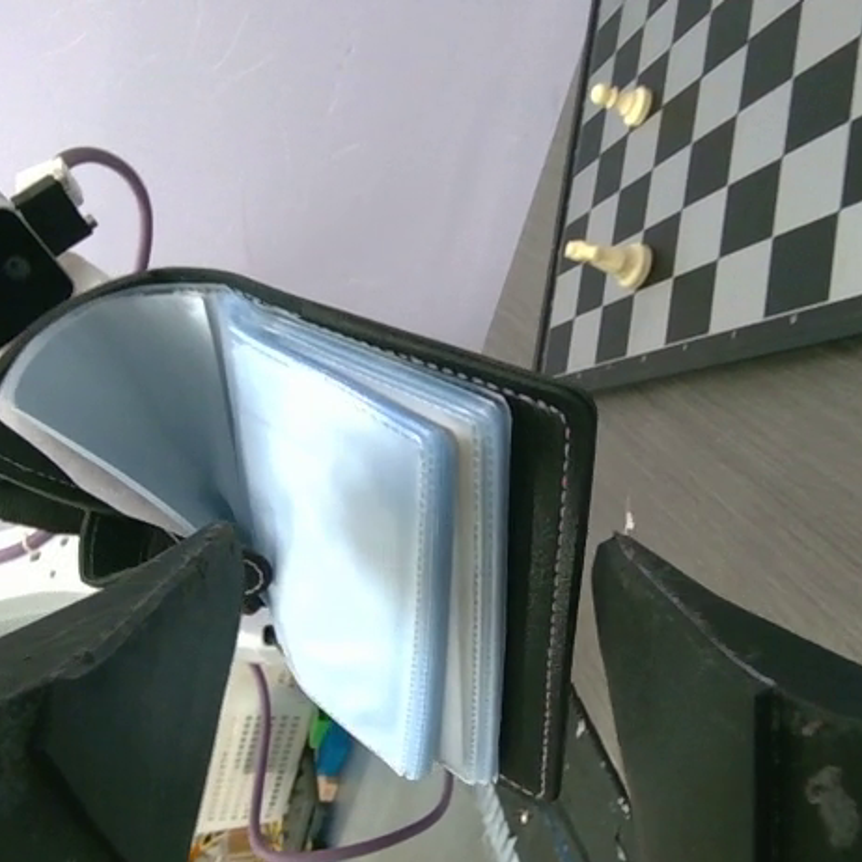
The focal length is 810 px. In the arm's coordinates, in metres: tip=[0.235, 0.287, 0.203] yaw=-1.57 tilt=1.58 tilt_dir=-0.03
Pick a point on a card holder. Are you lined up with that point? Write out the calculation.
Card holder: at (525, 700)
Spot straight below the gripper: (417, 541)
Gap right in the image ≈ -0.013 m (measured in the arm's xy plane; from this camera angle, the point appears right of the landing spot)
Gap up in the image ≈ -0.021 m
Image right, in the arm's axes = (cos(yaw), sin(yaw)) = (cos(-1.57), sin(-1.57)) = (0.001, -1.000)
Image up, in the arm's axes = (-sin(yaw), cos(yaw)) = (1.000, 0.001)
Move = gap right * image right + gap up * image up = -0.013 * (0.001, -1.000) + (-0.021) * (1.000, 0.001) = (-0.021, 0.013) m
Goal = tip + move = (0.235, 0.287) + (-0.021, 0.013) = (0.214, 0.300) m
Length of the move = sqrt((-0.021)^2 + 0.013^2) = 0.025 m
Lined up (within 0.02 m)? 0.025 >= 0.02, so no
